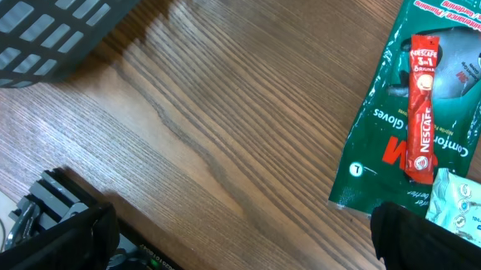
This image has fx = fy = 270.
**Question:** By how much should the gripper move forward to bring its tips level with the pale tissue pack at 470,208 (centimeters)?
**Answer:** Approximately 13.0cm.

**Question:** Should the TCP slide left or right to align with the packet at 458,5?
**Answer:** Right.

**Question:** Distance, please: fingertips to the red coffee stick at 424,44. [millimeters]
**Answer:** Approximately 289mm.

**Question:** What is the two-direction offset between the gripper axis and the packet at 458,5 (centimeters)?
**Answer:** Right: 22.5cm; up: 5.8cm.

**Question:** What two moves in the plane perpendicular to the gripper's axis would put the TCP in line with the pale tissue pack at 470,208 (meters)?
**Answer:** Right: 0.221m; down: 0.123m.

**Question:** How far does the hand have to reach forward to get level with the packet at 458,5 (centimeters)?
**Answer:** Approximately 24.3cm.

